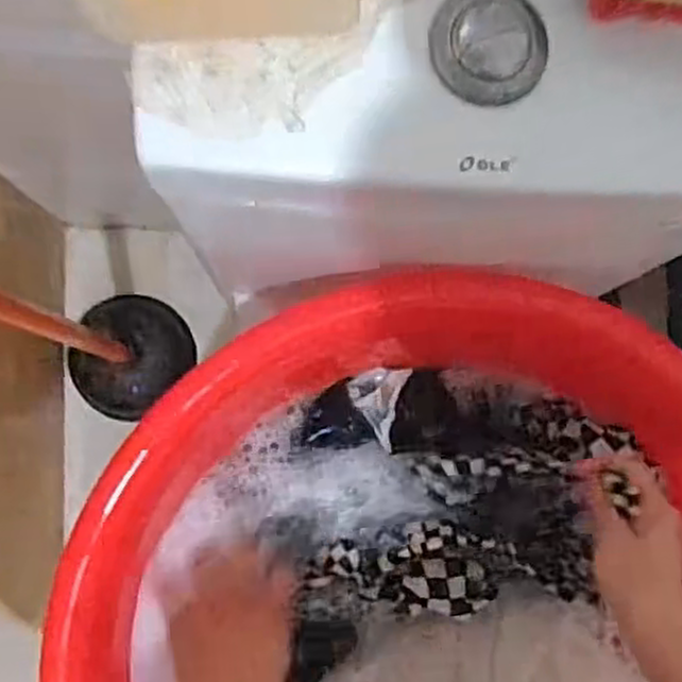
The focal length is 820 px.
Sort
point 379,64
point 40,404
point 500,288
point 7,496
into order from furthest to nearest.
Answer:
point 40,404
point 7,496
point 500,288
point 379,64

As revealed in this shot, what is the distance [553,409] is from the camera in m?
0.621

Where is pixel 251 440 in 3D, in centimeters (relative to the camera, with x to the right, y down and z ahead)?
(-6.6, 7.8, 62.8)

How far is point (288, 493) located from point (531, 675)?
0.239m

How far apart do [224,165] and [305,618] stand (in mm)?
352

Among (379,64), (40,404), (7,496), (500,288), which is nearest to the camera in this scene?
(379,64)

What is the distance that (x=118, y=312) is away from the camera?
105.1 cm

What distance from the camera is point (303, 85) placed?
16.20 inches

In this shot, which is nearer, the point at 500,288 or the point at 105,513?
the point at 105,513

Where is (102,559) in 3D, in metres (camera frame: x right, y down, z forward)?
(-0.152, 0.143, 0.533)

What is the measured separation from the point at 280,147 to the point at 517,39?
12.8cm

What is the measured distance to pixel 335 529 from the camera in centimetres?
61.4

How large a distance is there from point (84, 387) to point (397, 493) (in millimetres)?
601

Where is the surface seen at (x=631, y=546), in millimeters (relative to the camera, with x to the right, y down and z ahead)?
(178, 126, 476)

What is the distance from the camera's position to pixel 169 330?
1099 mm

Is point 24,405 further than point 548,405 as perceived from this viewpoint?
Yes

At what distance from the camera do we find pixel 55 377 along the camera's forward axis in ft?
3.575

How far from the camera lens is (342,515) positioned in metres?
0.615

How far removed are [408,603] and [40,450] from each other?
2.004ft

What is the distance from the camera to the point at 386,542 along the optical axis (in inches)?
24.59

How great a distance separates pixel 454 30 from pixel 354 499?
0.341 metres

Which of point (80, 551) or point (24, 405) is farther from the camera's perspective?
point (24, 405)

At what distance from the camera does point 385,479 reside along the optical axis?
62.1 cm
